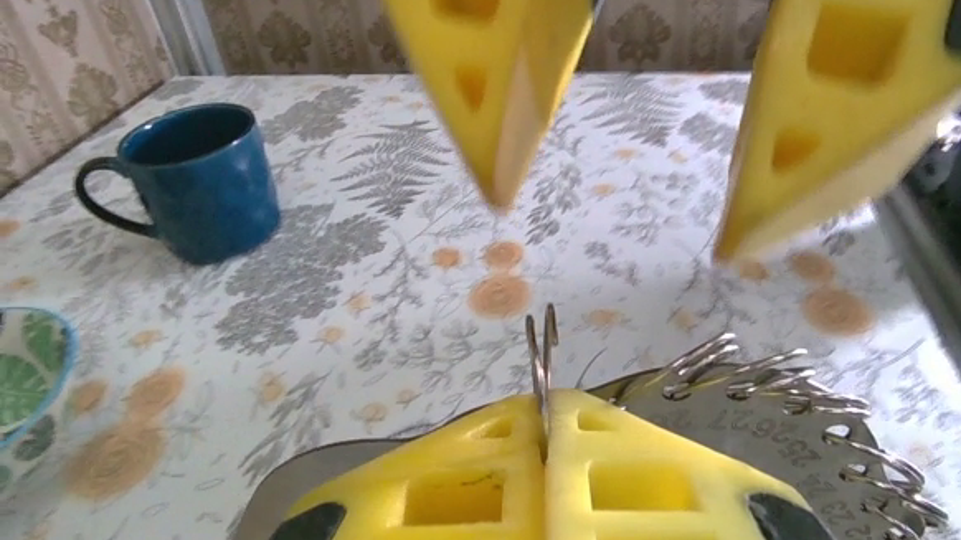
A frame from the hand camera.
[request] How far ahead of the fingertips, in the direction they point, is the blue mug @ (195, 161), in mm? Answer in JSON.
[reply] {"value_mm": 300}
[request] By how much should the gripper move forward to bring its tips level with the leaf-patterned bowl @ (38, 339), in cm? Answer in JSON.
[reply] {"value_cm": 19.8}
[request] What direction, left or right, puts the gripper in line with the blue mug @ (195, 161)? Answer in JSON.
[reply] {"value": "left"}
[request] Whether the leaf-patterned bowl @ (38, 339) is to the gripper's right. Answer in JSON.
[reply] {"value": false}
